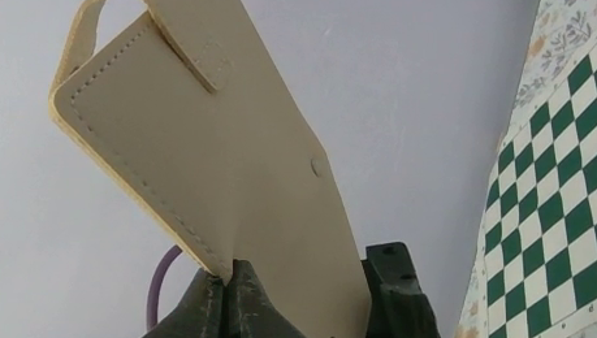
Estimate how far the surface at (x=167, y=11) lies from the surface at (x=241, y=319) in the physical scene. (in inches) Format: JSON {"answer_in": 3.2}
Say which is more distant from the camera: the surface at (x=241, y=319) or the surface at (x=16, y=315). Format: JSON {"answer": "surface at (x=16, y=315)"}
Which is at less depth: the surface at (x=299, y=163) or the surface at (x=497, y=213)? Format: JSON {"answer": "surface at (x=299, y=163)"}
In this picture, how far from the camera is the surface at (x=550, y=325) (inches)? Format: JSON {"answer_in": 22.5}
